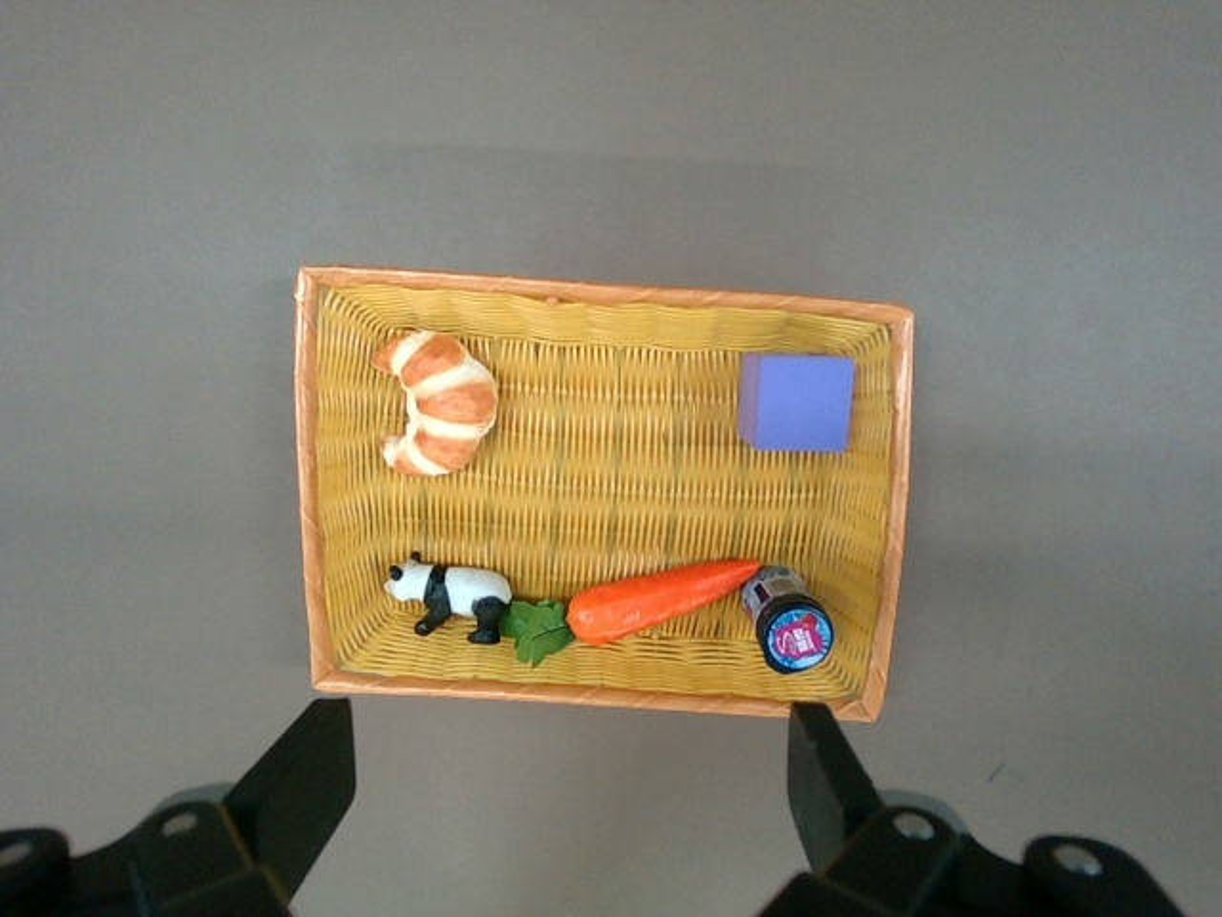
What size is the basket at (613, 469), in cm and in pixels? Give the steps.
True span ≈ 39.5 cm
Edges: (300, 477), (904, 509)
Apparent span = √((904 − 300)² + (509 − 477)²) = 605 px
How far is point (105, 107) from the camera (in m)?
0.505
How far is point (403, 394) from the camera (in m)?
0.529
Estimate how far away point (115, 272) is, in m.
0.521
